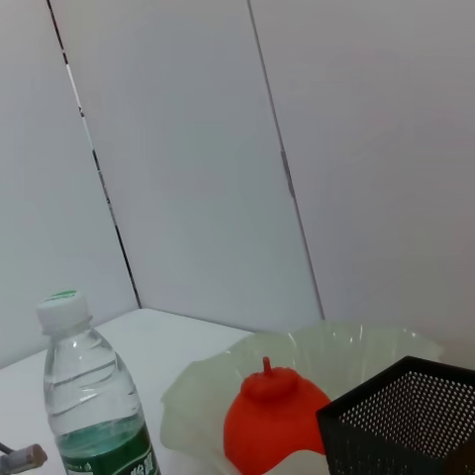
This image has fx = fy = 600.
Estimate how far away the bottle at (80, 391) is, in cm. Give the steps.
True span ≈ 5.7 cm
Edge pixels: (45, 402), (130, 377)
Apparent span = √((130 - 45)² + (402 - 377)²) = 89 px
Distance = focal length × true span / apparent span = 600 × 5.7 / 89 = 38.4 cm
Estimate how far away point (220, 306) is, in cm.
77.7
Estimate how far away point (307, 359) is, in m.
0.54
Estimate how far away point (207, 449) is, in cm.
43.0
